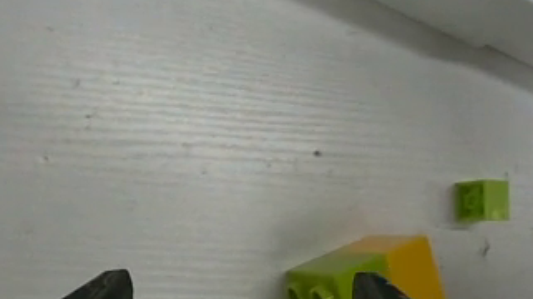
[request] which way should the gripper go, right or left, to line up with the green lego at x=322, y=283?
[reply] Right
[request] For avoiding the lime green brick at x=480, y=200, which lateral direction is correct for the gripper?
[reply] Left
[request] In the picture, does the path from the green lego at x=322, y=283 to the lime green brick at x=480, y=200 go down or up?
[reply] Up
